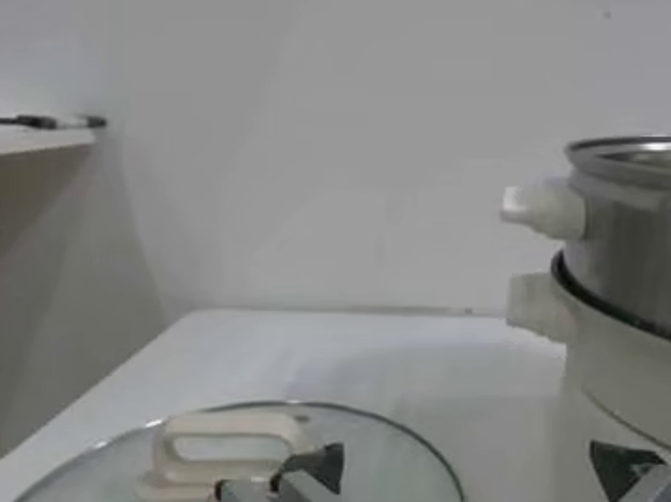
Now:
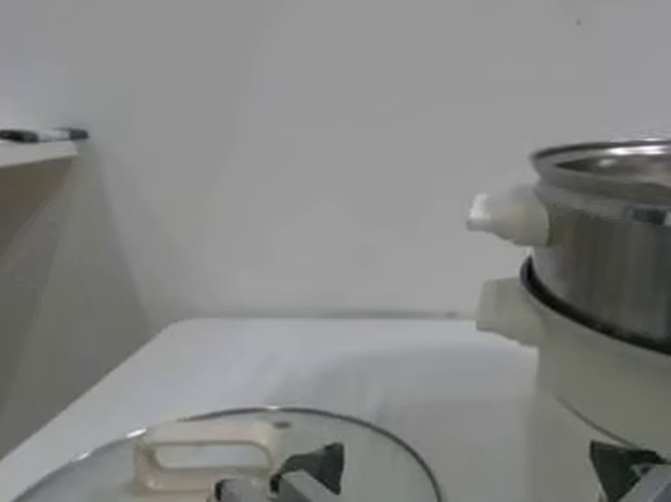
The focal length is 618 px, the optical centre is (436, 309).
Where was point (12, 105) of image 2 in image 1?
[30, 88]
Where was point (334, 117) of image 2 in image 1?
[355, 108]
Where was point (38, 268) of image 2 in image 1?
[53, 256]
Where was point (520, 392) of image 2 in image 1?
[540, 391]
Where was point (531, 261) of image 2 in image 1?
[562, 255]
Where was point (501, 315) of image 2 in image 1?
[531, 310]
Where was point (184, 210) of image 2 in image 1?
[201, 200]
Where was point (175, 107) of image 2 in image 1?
[194, 96]
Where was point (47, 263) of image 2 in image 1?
[63, 251]
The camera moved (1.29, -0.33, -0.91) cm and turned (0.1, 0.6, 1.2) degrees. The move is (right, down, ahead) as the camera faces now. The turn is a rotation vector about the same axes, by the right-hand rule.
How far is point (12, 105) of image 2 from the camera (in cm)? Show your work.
In image 1: (30, 88)
Lens distortion: too large to triangulate
Depth ≈ 67.8 cm
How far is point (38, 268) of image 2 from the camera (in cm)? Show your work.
In image 1: (53, 256)
Lens distortion: small
Without the rotation = (53, 256) rotated by (-0.1, -0.6, -1.2) degrees = (43, 265)
Shift in x = 43 - 38 = 5 px, too small to triangulate
Depth ≈ 74.1 cm
